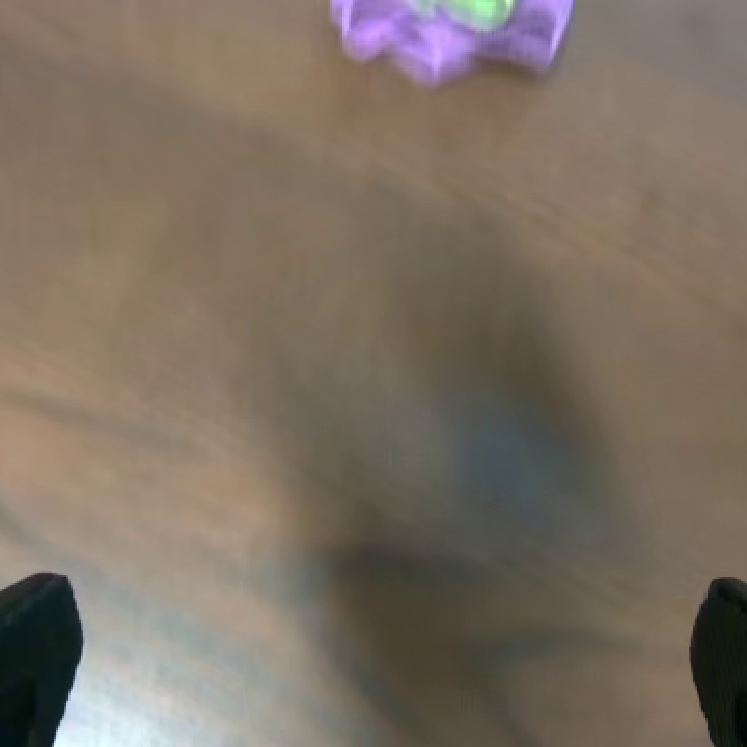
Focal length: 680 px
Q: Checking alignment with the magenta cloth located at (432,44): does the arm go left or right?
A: Pretty sure it's right.
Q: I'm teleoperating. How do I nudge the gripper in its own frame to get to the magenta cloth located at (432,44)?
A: It's 3.1 cm to the right, 7.3 cm up and 38.1 cm forward.
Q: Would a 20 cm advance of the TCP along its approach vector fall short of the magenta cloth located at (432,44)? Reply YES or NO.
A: YES
